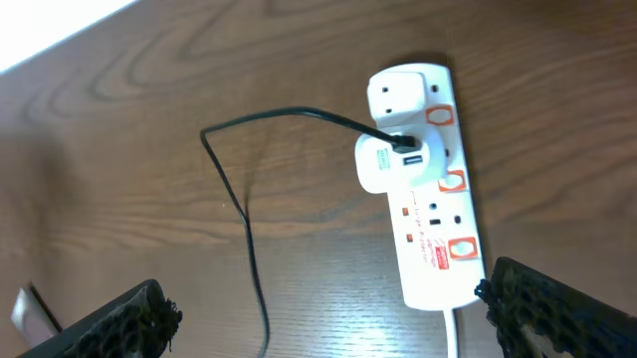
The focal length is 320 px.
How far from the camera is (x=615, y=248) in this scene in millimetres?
238

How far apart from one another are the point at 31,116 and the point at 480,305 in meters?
0.74

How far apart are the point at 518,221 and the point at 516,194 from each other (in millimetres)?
22

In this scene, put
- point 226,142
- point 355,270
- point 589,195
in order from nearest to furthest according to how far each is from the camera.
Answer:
point 589,195 → point 355,270 → point 226,142

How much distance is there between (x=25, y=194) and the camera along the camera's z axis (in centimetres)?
57.1

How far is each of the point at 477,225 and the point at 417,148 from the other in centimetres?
9.6

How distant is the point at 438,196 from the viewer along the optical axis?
26.6 centimetres

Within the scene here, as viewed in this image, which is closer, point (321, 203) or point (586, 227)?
point (586, 227)

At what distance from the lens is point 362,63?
32.1cm

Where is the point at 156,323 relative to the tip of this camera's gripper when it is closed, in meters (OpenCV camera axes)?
(-0.044, 0.006, -0.005)

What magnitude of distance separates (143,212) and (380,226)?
0.33 meters

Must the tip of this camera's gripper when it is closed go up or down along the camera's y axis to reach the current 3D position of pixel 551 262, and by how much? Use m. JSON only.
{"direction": "down", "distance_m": 0.032}

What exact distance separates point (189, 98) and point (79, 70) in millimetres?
250

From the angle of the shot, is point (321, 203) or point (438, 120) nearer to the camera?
point (438, 120)

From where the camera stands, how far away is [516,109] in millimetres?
267

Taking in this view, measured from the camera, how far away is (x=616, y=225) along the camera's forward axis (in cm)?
23.9

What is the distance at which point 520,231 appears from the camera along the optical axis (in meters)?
0.26

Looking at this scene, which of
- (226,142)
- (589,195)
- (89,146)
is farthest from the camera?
(89,146)

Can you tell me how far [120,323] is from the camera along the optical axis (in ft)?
0.24

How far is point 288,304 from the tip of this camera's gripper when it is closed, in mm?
275

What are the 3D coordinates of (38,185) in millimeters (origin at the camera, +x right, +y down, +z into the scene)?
(-481, 14, 555)

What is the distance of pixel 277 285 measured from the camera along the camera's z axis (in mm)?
354

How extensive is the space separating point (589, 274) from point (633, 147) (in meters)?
0.10

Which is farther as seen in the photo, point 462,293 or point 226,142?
point 226,142

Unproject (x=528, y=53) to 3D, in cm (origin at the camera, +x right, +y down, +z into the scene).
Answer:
(17.5, -10.3, 26.4)

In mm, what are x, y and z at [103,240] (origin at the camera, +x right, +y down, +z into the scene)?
(-318, 94, 480)

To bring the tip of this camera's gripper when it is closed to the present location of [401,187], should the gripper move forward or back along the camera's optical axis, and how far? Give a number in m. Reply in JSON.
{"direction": "forward", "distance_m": 0.157}
